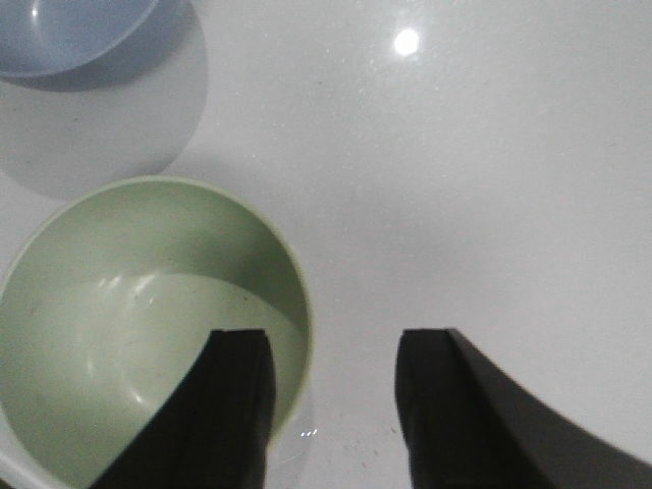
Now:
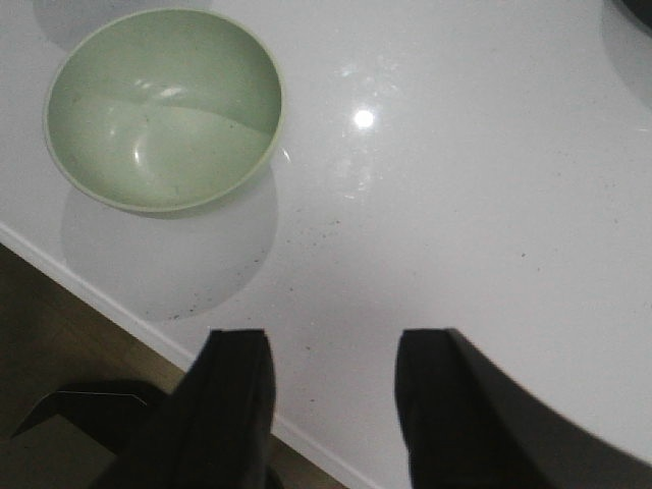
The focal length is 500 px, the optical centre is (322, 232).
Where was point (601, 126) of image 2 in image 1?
out of view
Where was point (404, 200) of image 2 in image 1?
hidden
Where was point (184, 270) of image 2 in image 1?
out of view
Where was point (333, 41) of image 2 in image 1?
[378, 139]
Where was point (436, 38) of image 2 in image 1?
[528, 122]
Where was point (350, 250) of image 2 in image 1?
hidden
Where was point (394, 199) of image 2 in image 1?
hidden
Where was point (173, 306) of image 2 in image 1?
out of view
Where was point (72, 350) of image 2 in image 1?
hidden
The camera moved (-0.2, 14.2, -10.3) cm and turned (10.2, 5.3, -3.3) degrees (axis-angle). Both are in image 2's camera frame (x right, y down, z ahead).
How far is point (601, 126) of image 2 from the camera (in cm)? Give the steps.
Match in image 1: out of view, so can't triangulate
Depth by eye ≈ 35.4 cm
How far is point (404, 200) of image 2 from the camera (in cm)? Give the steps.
Match in image 1: hidden, so can't triangulate
Depth by eye ≈ 33.2 cm
